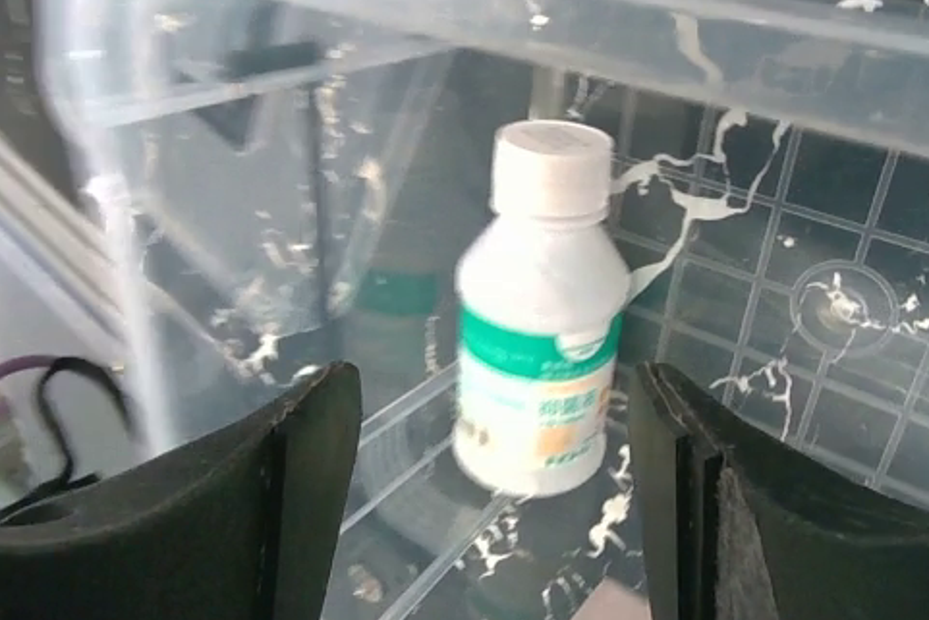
Operator: distance from camera to the white bottle @ (543, 281)?
a) 19 cm b) 27 cm
Robot: a
Operator: how wide would u say the white bottle @ (543, 281) is
a) 7 cm b) 4 cm
Robot: b
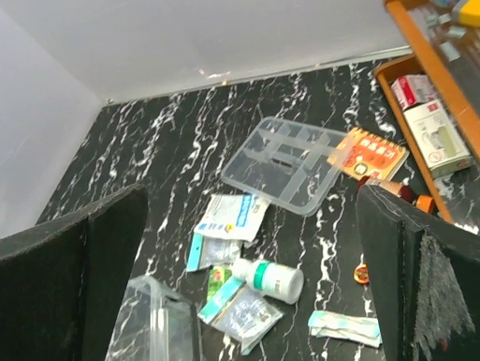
Operator: distance from camera to the white bottle @ (280, 281)?
a) 74 cm b) 32 cm c) 21 cm d) 48 cm
Robot: d
